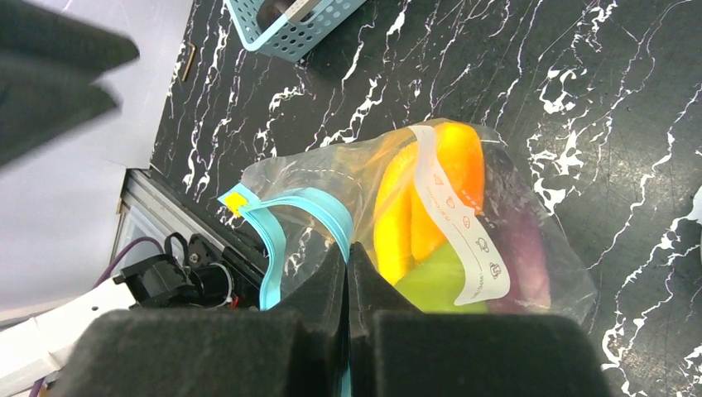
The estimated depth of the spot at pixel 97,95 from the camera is 15.0 centimetres.
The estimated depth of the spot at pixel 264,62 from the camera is 50.9 centimetres.
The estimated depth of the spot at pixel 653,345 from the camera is 29.3 centimetres.
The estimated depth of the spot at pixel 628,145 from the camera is 29.9 centimetres.
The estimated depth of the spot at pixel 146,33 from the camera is 58.1 centimetres.
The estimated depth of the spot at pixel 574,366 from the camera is 3.1 centimetres.
